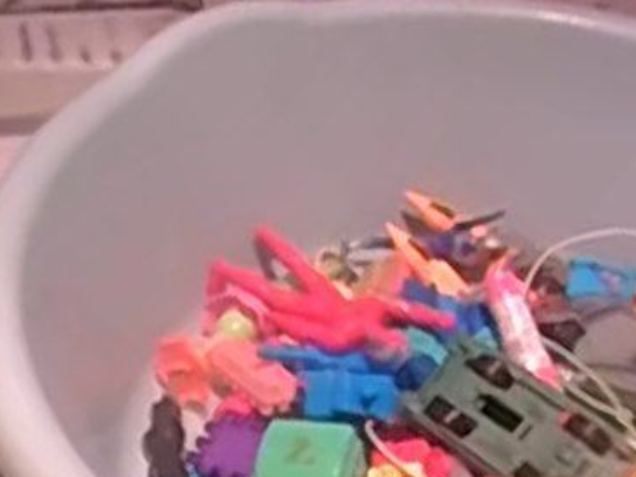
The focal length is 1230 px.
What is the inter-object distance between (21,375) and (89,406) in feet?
0.23

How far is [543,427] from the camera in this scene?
2.376 feet

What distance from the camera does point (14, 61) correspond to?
1193 mm

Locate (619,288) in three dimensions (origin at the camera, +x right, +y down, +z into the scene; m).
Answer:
(0.232, 0.039, 0.941)

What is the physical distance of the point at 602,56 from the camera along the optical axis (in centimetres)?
97.6

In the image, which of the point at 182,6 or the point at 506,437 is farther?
the point at 182,6

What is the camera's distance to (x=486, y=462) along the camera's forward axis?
717mm

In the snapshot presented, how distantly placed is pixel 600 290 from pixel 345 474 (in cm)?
33.5

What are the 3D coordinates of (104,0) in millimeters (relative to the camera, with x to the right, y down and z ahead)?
(-221, -246, 1287)

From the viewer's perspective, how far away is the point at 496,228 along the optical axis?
92.3 cm

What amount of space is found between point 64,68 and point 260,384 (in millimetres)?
521

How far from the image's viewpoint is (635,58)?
94.8cm

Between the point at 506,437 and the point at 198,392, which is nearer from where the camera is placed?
the point at 506,437

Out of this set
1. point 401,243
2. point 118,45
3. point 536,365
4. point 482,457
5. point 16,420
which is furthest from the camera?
point 118,45

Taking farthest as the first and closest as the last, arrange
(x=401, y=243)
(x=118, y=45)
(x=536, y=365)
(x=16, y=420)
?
(x=118, y=45), (x=401, y=243), (x=536, y=365), (x=16, y=420)

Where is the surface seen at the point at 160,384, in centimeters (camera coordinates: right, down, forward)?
(-10.6, 9.8, 81.9)

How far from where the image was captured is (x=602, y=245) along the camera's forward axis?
911mm

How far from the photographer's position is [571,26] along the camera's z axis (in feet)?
3.16

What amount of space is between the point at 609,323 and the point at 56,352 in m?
0.41

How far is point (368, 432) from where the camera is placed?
0.74m

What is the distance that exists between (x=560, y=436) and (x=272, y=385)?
0.611 feet

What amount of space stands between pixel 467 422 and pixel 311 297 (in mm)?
154

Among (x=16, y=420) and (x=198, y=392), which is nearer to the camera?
(x=16, y=420)
